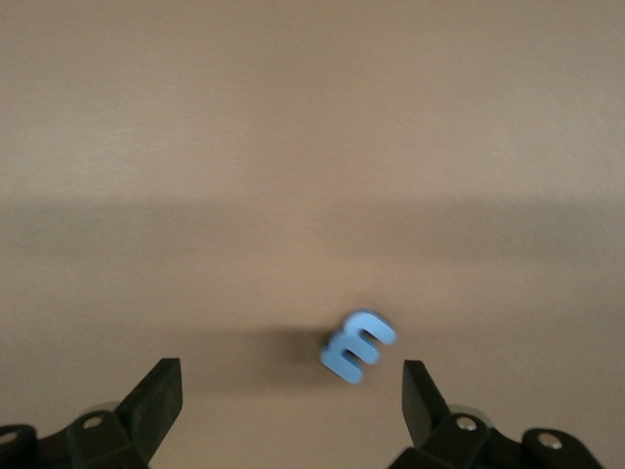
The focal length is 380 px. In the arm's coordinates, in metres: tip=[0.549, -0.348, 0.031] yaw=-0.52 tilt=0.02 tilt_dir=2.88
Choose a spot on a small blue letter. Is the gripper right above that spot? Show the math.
Small blue letter: pixel (346, 341)
Going straight down, the gripper lands at: (297, 347)
Gap right in the picture ≈ 0.026 m
Gap up in the picture ≈ 0.005 m
Picture right, in the arm's axes = (cos(yaw), sin(yaw)) = (cos(-0.52), sin(-0.52)) = (0.868, -0.497)
Picture up, in the arm's axes = (-sin(yaw), cos(yaw)) = (0.497, 0.868)
Move = gap right × picture right + gap up × picture up = 0.026 × (0.868, -0.497) + 0.005 × (0.497, 0.868) = (0.025, -0.009) m
New position = tip + move = (0.549, -0.348) + (0.025, -0.009) = (0.574, -0.357) m
Distance to move = √(0.025² + (-0.009)²) = 0.027 m
Lined up (within 0.02 m)? 0.027 ≥ 0.02, so no
